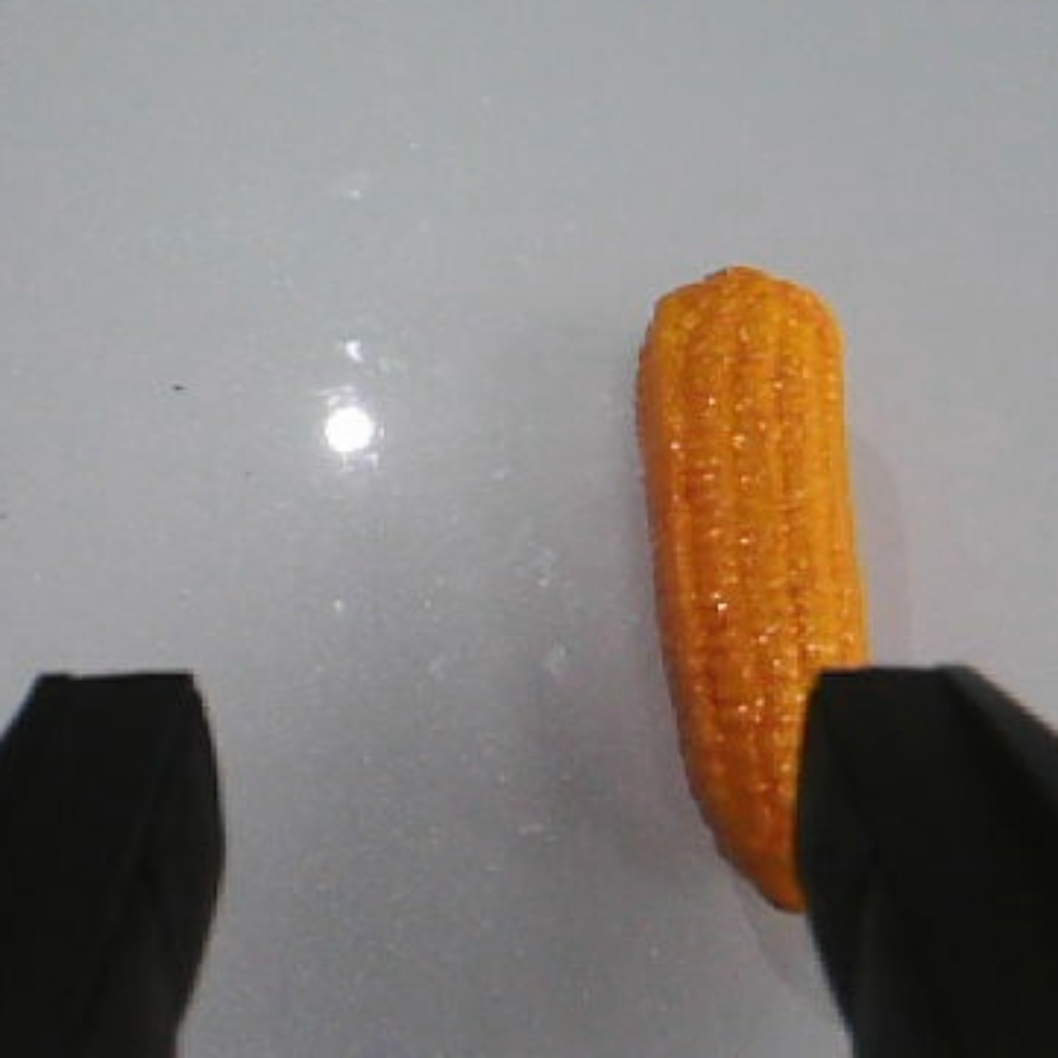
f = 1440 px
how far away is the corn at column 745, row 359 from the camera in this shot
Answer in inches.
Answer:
12.2
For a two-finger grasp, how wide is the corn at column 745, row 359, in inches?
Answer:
1.6
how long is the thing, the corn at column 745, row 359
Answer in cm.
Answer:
13.4
